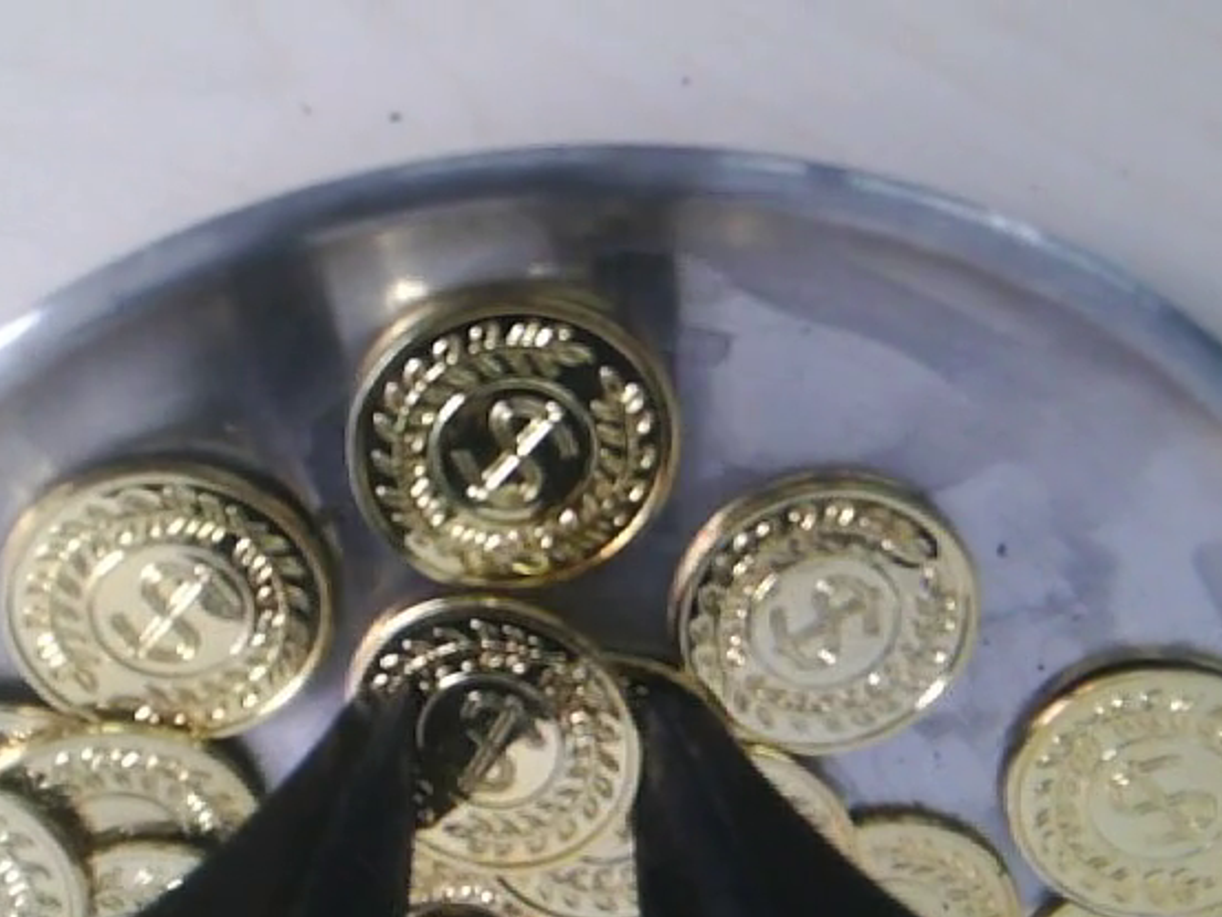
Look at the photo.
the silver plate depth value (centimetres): 11.3
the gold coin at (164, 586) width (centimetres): 3.4
